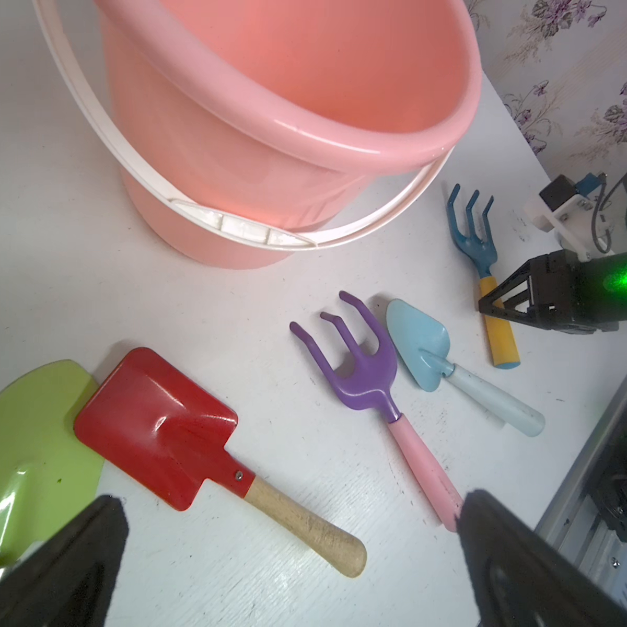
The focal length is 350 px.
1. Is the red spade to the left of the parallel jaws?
yes
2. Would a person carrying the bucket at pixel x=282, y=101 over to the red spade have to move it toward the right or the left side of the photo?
left
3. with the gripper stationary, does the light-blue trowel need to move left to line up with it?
yes
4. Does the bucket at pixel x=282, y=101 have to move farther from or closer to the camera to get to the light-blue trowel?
farther
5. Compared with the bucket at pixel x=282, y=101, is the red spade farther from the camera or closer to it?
farther
